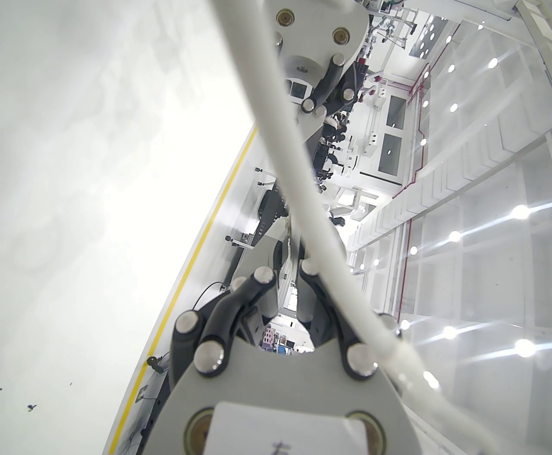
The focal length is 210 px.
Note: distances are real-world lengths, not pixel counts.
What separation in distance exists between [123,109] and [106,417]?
512 millimetres

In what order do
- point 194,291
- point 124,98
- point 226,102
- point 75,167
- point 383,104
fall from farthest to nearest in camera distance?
point 383,104, point 194,291, point 226,102, point 124,98, point 75,167

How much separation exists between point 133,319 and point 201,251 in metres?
1.822

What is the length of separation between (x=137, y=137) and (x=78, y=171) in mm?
83

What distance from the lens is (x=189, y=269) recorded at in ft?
6.282

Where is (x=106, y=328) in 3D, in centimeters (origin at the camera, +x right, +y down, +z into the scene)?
(-27.1, 16.2, 28.5)

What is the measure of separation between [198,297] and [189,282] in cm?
42.0

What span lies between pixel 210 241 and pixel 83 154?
2.120m

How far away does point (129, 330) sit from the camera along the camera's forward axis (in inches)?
13.23

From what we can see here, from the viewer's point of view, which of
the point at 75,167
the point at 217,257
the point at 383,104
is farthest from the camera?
the point at 383,104

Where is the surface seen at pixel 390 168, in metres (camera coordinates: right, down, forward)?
(3.202, -1.559, 6.356)

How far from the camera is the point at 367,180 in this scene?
248.29 inches

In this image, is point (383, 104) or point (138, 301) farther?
point (383, 104)

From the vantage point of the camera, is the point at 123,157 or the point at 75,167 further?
the point at 123,157

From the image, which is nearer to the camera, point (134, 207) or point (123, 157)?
point (123, 157)

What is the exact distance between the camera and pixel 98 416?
302mm

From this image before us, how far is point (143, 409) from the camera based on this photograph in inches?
69.32

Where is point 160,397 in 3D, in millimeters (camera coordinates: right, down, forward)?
(-1193, 1669, 1784)

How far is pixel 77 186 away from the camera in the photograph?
19.6cm

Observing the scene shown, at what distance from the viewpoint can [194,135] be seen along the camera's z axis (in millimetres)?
359

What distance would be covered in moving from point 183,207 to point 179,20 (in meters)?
0.283

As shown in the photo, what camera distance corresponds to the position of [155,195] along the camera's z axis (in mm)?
310

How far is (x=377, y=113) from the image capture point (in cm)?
642.7
